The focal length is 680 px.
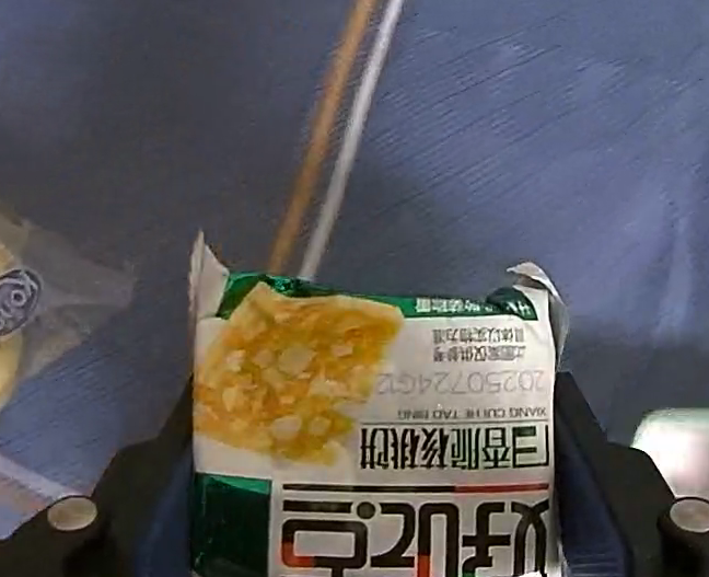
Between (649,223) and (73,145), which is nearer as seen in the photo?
(649,223)

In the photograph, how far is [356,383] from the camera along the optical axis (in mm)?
99

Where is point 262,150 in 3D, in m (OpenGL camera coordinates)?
(-0.029, 0.042, -0.204)

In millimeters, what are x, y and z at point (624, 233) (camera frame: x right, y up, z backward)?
(76, 14, -179)

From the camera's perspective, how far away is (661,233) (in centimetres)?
17.7

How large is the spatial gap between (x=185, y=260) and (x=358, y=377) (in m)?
0.113

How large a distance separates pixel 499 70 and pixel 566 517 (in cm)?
14.7

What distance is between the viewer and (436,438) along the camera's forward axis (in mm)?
97

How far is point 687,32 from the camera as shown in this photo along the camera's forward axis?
192mm

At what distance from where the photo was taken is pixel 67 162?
215 mm

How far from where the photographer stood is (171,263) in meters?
0.198

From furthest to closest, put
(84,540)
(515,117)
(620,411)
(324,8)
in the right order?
(324,8)
(515,117)
(620,411)
(84,540)

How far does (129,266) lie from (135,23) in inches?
3.77

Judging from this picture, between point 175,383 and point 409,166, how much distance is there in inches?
3.65

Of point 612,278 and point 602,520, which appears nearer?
point 602,520

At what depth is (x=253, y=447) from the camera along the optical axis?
0.097 meters

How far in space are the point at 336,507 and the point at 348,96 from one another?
0.143 meters

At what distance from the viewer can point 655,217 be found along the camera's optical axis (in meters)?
0.178

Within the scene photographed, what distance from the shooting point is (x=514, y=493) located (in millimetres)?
95

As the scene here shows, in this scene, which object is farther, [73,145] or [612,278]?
[73,145]

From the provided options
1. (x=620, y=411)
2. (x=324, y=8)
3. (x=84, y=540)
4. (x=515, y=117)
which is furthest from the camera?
(x=324, y=8)

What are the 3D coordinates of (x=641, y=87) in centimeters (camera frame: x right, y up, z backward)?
(9.0, 6.1, -19.0)
